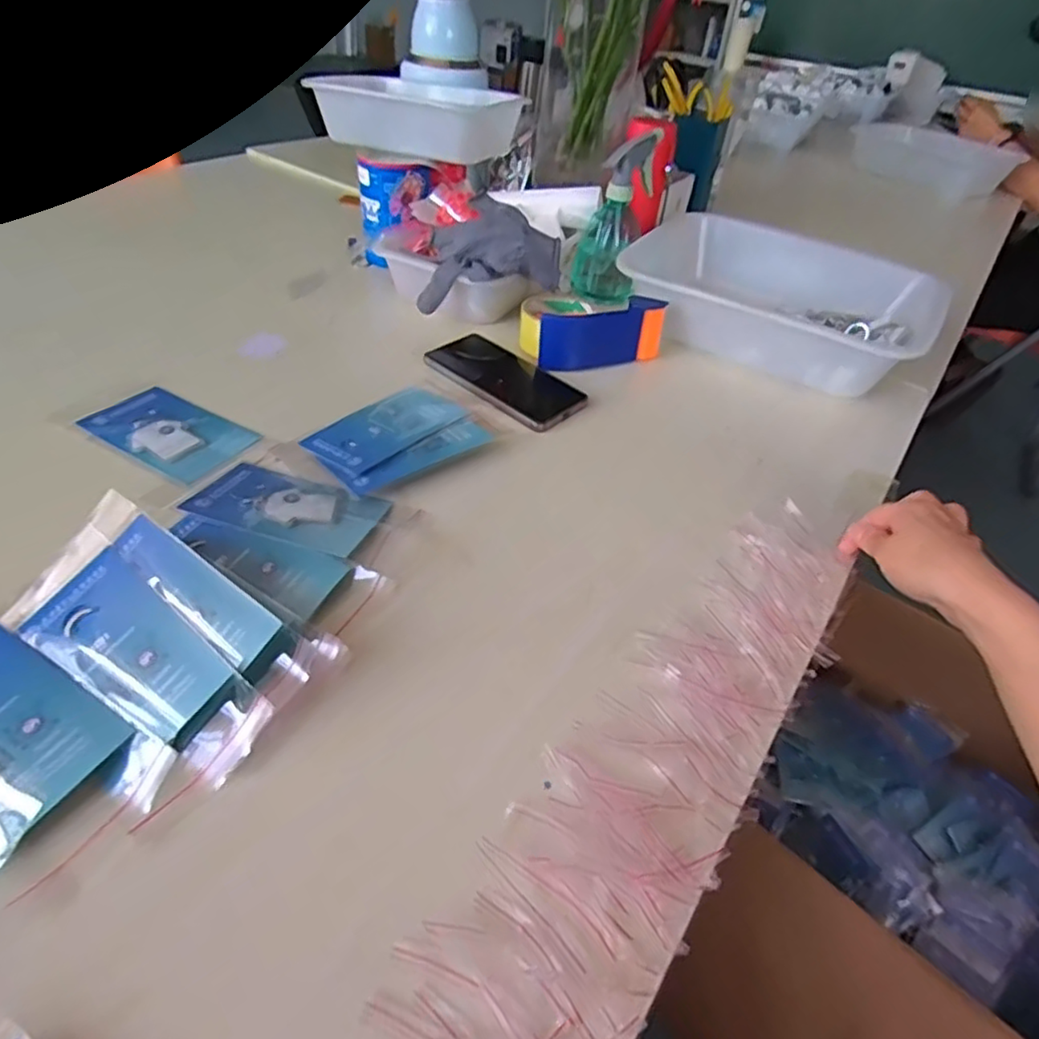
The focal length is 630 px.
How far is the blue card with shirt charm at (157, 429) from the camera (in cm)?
54.6
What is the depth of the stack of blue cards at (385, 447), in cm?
55.7
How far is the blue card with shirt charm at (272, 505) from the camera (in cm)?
47.6
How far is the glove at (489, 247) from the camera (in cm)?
71.1
